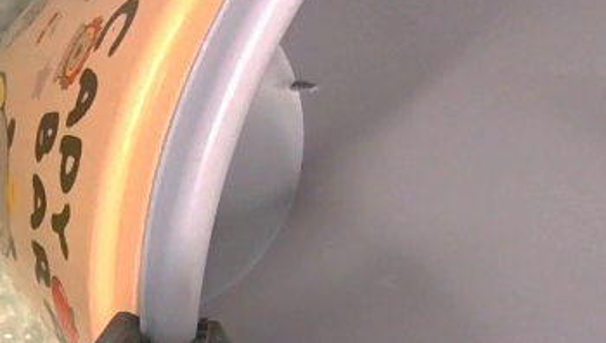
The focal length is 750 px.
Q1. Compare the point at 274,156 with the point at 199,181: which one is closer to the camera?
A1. The point at 199,181.

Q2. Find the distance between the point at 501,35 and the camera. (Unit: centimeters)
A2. 27.4 cm.

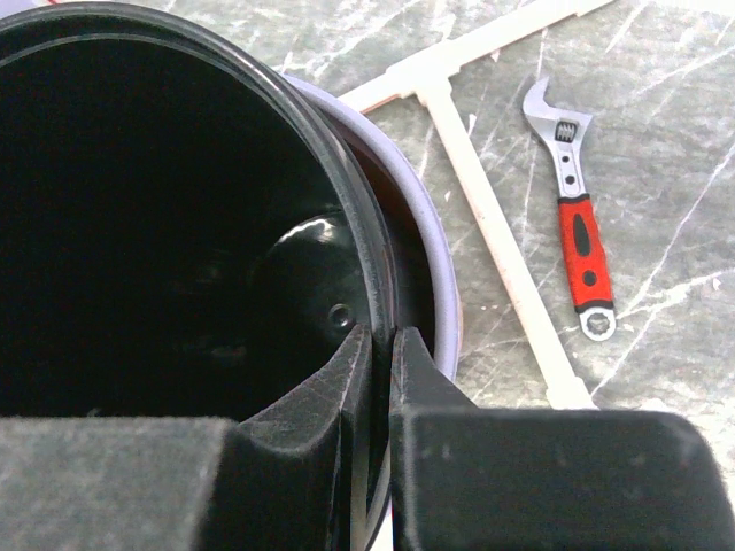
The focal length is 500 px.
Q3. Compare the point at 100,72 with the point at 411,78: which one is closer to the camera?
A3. The point at 100,72.

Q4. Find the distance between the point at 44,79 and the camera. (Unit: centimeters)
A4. 20.3 cm.

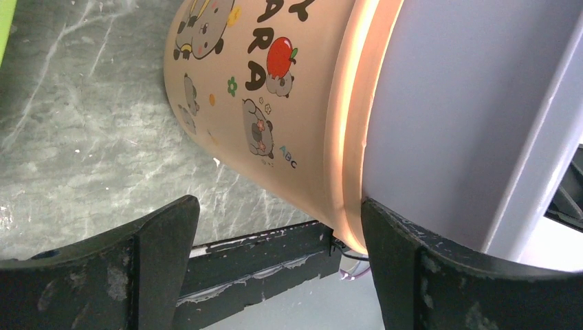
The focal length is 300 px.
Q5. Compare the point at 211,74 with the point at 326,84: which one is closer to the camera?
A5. The point at 326,84.

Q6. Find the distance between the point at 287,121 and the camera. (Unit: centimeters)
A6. 14.3 cm.

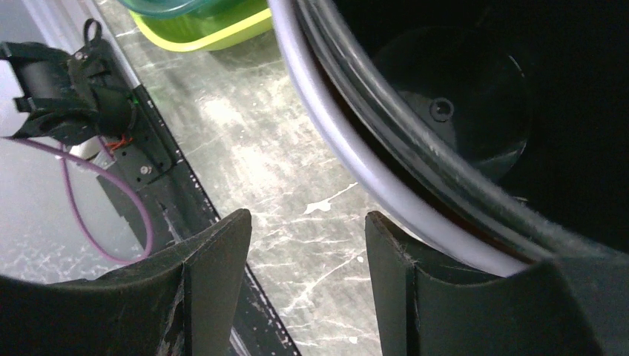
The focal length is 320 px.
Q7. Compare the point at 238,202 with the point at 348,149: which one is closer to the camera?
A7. The point at 348,149.

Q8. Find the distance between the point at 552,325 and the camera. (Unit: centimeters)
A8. 3.5 cm.

